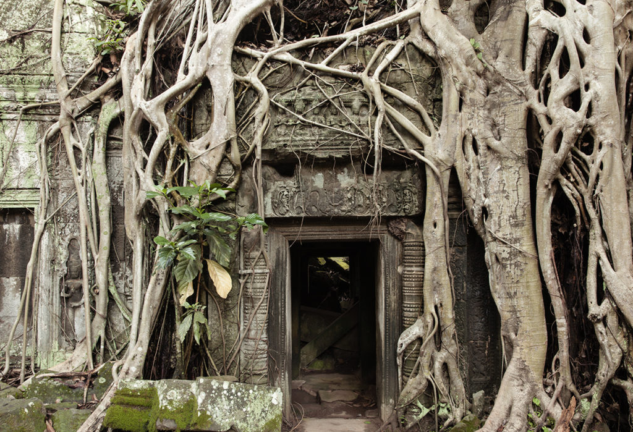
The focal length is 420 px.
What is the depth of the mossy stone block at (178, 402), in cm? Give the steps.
Endpoints: (176, 379), (176, 430)
Real size ~ 28.7 cm
Size in pixels = 430 - 379 = 51 px
Distance from the camera = focal length * real size / size in pixels = 420 * 28.7 / 51 = 236.4 cm
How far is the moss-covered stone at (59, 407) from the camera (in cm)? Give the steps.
Endpoints: (45, 408), (77, 405)
Real size ~ 22.6 cm
Size in pixels = sqrt((77 - 45)**2 + (408 - 405)**2) = 32 px
Distance from the camera = focal length * real size / size in pixels = 420 * 22.6 / 32 = 296.6 cm
